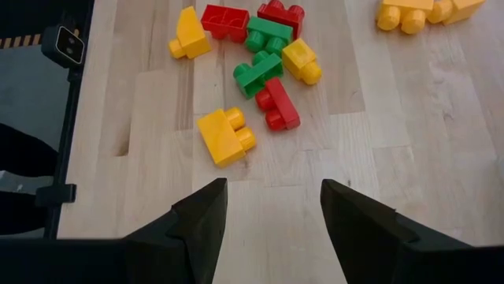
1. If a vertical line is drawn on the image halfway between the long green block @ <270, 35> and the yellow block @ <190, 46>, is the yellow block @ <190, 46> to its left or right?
Left.
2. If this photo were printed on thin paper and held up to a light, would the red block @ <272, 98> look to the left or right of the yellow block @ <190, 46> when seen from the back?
Left.
